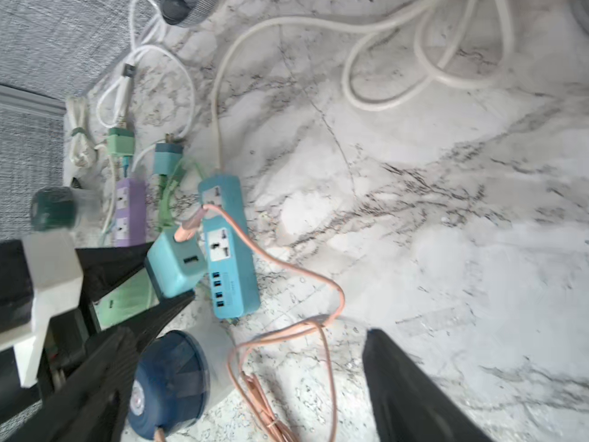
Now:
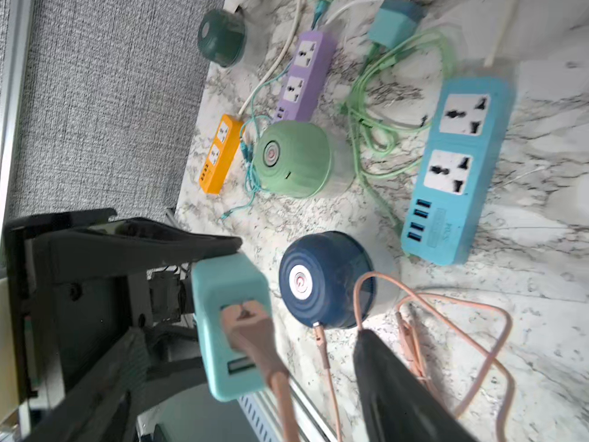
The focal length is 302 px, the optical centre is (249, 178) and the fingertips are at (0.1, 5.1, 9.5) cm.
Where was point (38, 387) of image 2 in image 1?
out of view
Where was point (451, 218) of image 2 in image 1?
[231, 277]
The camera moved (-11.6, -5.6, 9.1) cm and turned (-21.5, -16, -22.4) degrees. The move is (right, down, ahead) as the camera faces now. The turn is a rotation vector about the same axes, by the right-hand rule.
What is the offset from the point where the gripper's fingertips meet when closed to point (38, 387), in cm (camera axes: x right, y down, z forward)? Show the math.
In image 1: out of view, so can't triangulate
Depth ≈ 12.9 cm
Right of the camera ≈ -9.0 cm
Down from the camera ≈ 8.4 cm
From the fingertips = (right, down, depth) - fingertips = (-9.0, 8.4, 12.9) - (0.1, 5.1, 9.5) = (-9.1, 3.3, 3.4) cm
Between the fingers? no
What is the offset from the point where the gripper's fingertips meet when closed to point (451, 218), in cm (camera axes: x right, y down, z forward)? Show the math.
In image 1: (231, 277)
Lens distortion: small
With the camera's turn undone = (231, 277) rotated by (21.5, 16, 22.4) degrees = (300, 165)
Shift in x = 300 - 451 = -151 px
Pixels from centre = 300 - 249 = 51 px
Depth = (focal length * move right - pixels from centre * move ahead) / shift = (302 * (-11.6) - 51 * 9.1) / (-151) = (-3503.2 - 464.1) / (-151) = -3967.3 / (-151) = 26.3 cm
Right of the camera ≈ 17.7 cm
Down from the camera ≈ 3.3 cm
From the fingertips = (right, down, depth) - fingertips = (17.7, 3.3, 26.3) - (0.1, 5.1, 9.5) = (17.6, -1.8, 16.8) cm
Between the fingers? no
